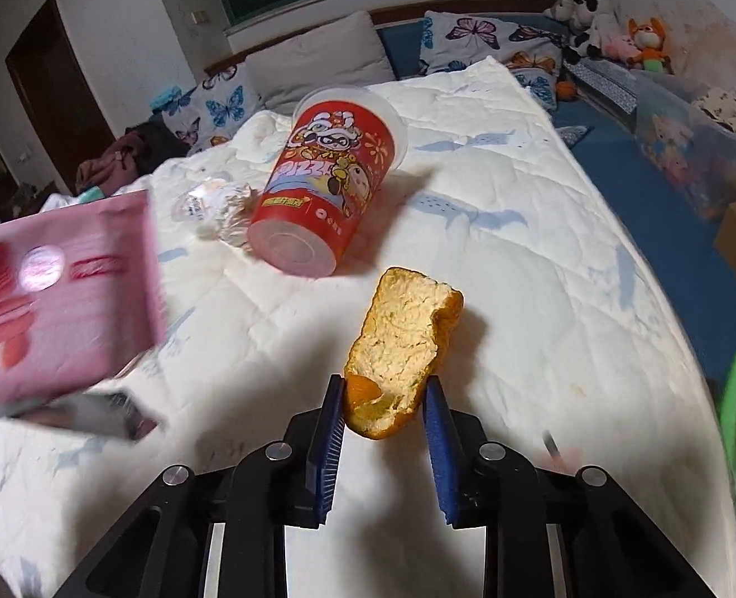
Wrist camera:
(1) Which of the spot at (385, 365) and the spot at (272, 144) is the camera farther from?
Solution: spot at (272, 144)
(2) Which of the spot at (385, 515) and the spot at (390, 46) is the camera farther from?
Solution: spot at (390, 46)
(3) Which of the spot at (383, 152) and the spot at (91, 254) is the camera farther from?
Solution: spot at (383, 152)
